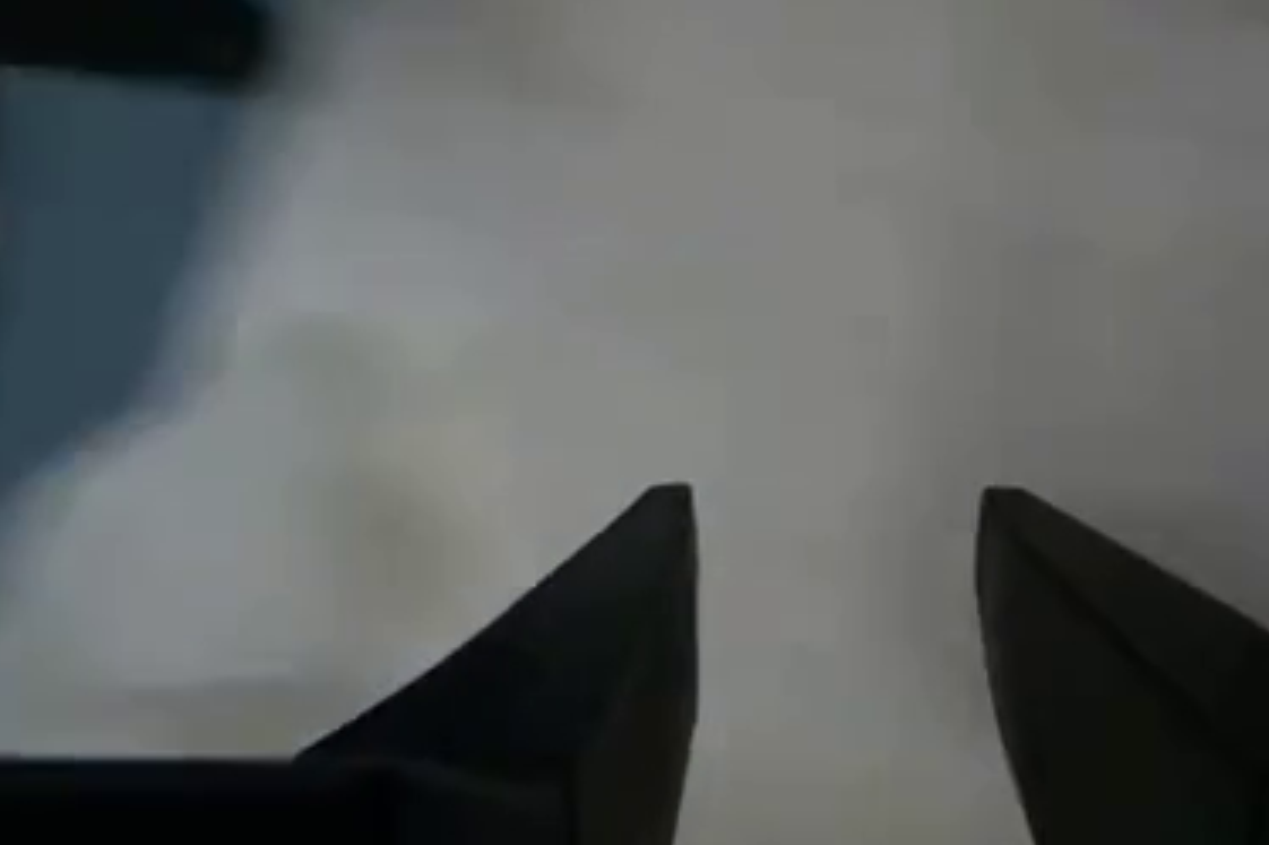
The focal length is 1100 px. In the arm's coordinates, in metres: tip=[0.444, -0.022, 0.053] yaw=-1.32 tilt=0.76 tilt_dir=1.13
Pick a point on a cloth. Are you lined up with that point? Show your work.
Cloth: at (1172, 123)
Spot straight below the gripper: (1039, 500)
Gap right in the image ≈ 0.019 m
Gap up in the image ≈ 0.050 m
Image right, in the arm's axes = (cos(yaw), sin(yaw)) = (cos(-1.32), sin(-1.32)) = (0.248, -0.969)
Image up, in the arm's axes = (-sin(yaw), cos(yaw)) = (0.969, 0.248)
Move = gap right × image right + gap up × image up = 0.019 × (0.248, -0.969) + 0.050 × (0.969, 0.248) = (0.053, -0.006) m
Goal = tip + move = (0.444, -0.022) + (0.053, -0.006) = (0.497, -0.028) m
Distance to move = √(0.053² + (-0.006)²) = 0.053 m
Lined up (within 0.02 m)? 0.053 ≥ 0.02, so no
